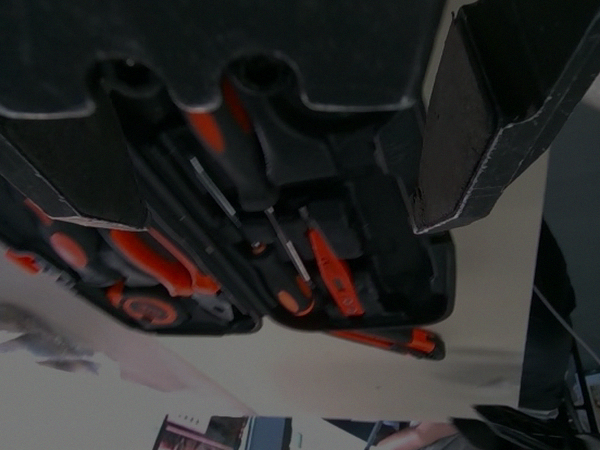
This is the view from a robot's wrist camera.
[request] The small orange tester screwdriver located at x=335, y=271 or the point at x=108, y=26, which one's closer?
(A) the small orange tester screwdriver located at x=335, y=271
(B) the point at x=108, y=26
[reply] B
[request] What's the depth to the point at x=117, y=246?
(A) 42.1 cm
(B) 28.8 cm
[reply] B
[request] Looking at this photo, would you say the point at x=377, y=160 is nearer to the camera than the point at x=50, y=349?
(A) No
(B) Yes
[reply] B
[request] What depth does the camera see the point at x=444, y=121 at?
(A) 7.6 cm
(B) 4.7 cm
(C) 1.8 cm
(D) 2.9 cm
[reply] A
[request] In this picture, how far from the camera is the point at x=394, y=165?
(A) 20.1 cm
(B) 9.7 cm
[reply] A
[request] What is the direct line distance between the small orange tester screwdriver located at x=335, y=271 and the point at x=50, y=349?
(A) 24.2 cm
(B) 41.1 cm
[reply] B
